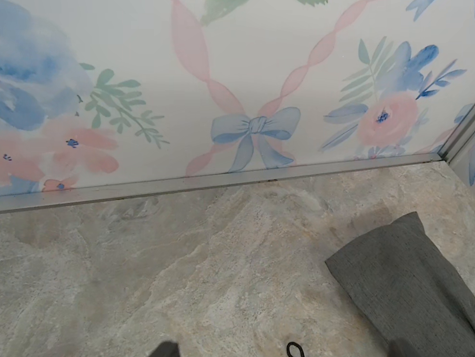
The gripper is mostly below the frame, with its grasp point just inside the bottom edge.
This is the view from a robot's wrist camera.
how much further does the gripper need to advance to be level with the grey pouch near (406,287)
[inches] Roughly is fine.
9 inches.
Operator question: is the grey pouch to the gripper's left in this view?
No.
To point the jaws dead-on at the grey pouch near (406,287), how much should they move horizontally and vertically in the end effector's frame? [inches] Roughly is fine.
Right: 6 inches, down: 8 inches.
